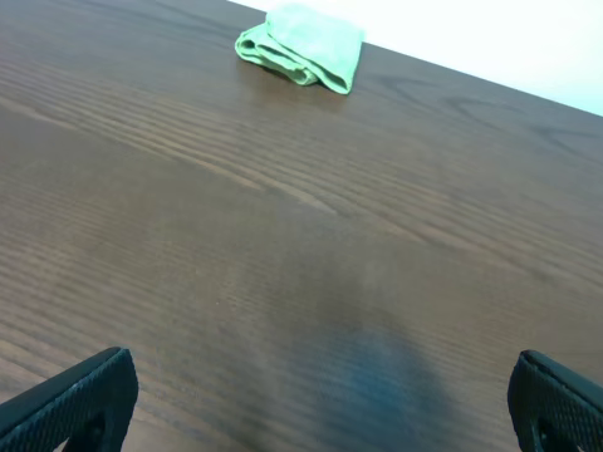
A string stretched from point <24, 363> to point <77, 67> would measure 30.5cm.
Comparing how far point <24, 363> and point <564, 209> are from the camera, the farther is point <564, 209>.
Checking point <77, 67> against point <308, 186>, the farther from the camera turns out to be point <77, 67>.
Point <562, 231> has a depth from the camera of 35.3cm.
